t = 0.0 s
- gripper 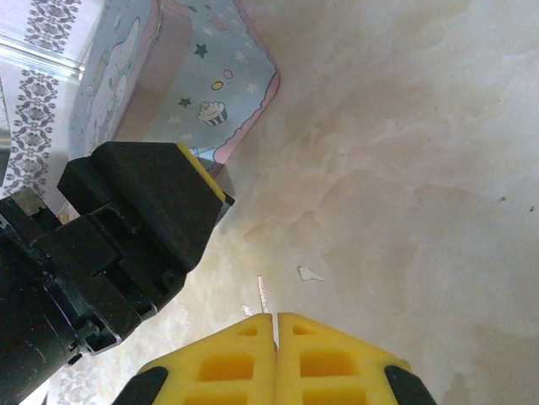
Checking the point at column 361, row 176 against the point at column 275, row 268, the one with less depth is the point at column 361, row 176.
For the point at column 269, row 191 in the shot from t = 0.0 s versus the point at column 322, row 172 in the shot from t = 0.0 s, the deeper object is the point at column 269, row 191 in the shot from t = 0.0 s.
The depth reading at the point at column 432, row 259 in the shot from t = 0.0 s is 5 inches.
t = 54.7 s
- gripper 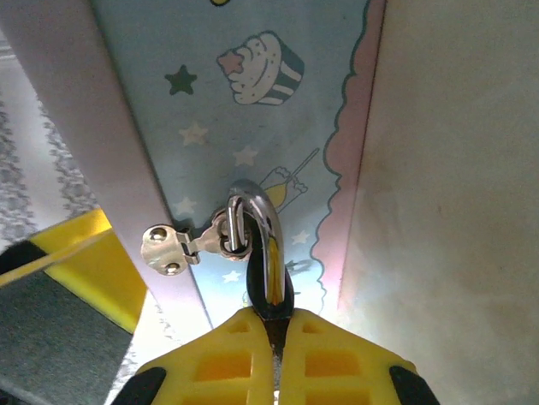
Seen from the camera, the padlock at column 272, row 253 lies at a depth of 4 inches.
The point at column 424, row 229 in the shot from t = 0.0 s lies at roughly 5 inches from the camera.
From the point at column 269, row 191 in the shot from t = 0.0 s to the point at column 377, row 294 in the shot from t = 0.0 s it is 3 inches.
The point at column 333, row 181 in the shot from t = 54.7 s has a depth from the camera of 5 inches.
